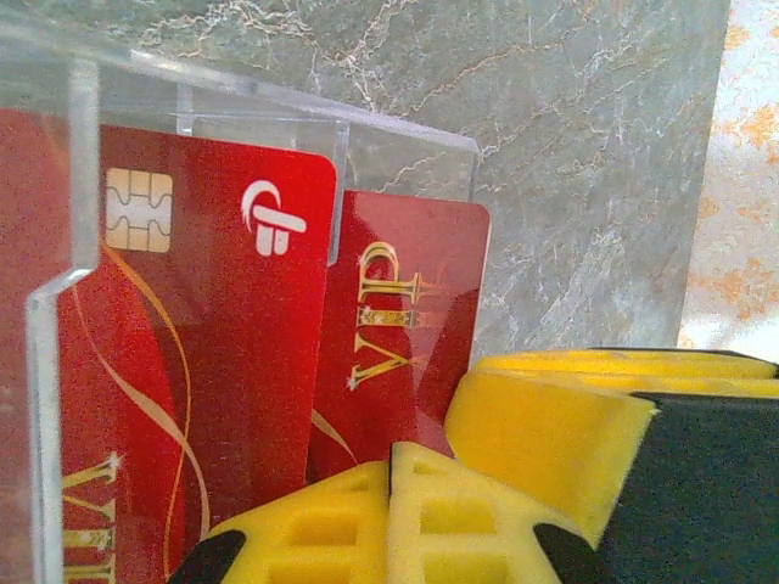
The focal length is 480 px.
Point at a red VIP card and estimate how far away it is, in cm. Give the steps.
Position in the image: (404, 282)
Opposite edges: (322, 332), (470, 349)
Size in the image = √((470 − 322)² + (349 − 332)²) = 149 px
Actual size ≈ 3.1 cm
Depth = focal length × actual size / size in the image = 480 × 3.1 / 149 = 10.0 cm
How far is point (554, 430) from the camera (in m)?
0.078
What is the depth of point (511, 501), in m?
0.069
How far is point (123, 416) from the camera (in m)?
0.081
